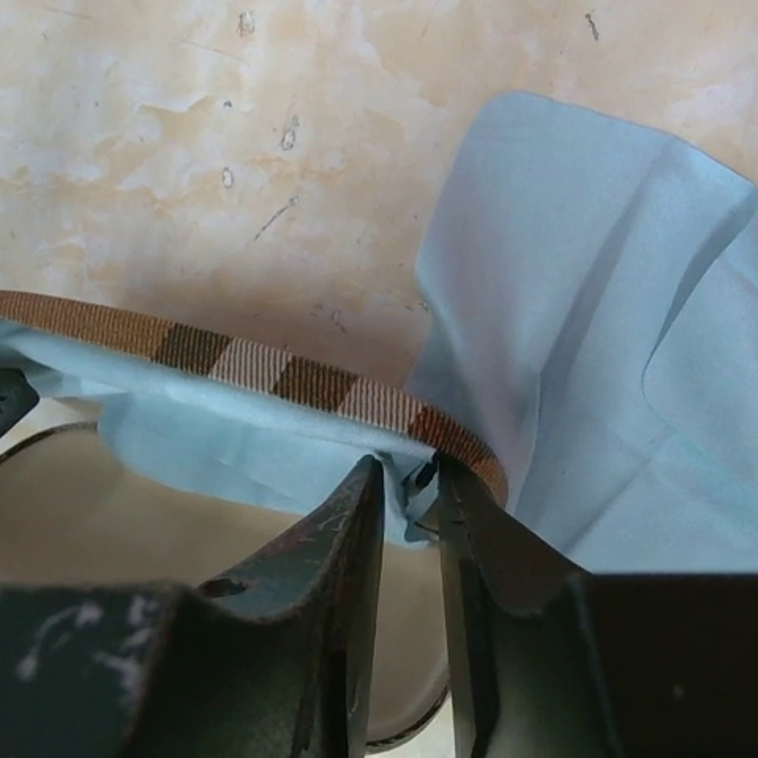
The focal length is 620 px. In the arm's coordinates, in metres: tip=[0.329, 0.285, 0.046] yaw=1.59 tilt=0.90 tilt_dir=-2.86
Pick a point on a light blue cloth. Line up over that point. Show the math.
Light blue cloth: pixel (592, 275)
Spot straight below the gripper: (414, 468)
Gap right in the picture: about 0.040 m
Gap up in the picture: about 0.049 m
Picture right, in the arm's axes = (cos(yaw), sin(yaw)) = (cos(1.59), sin(1.59)) = (-0.019, 1.000)
Picture up, in the arm's axes = (-sin(yaw), cos(yaw)) = (-1.000, -0.019)
Move = gap right * picture right + gap up * picture up = 0.040 * (-0.019, 1.000) + 0.049 * (-1.000, -0.019) = (-0.050, 0.039) m
Goal = tip + move = (0.329, 0.285) + (-0.050, 0.039) = (0.279, 0.324) m
Distance to move = sqrt((-0.050)^2 + 0.039^2) = 0.063 m
Already lined up (within 0.02 m)? 0.063 >= 0.02, so no
